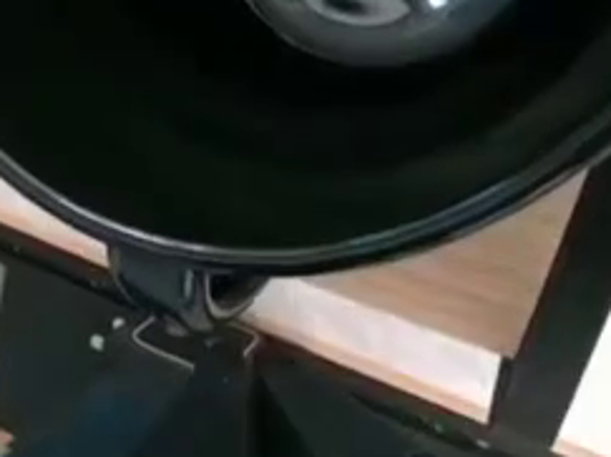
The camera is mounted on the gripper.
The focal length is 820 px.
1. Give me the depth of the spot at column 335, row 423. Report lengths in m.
0.083
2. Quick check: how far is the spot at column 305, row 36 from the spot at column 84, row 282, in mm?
265
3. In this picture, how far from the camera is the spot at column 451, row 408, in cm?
33.9
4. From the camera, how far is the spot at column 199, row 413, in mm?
81
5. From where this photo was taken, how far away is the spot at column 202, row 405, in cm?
8.3
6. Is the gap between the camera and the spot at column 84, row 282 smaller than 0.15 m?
Nope
